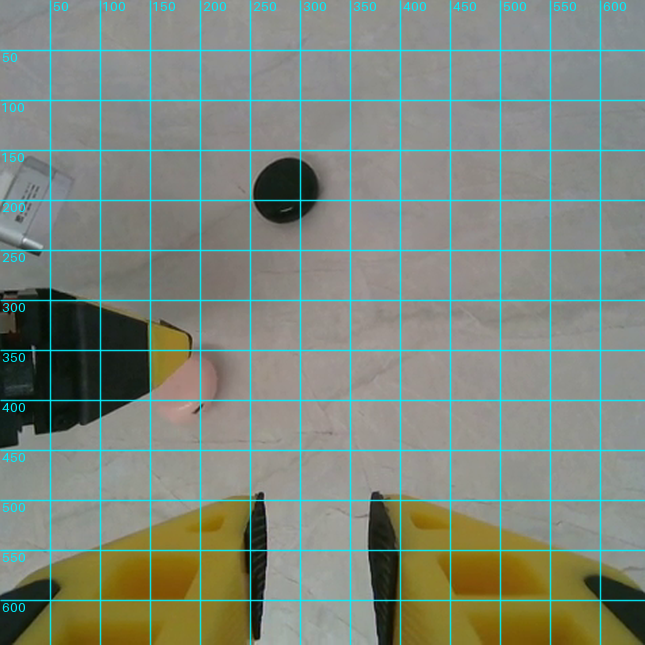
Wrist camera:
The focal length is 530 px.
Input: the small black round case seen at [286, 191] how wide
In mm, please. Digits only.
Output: 47
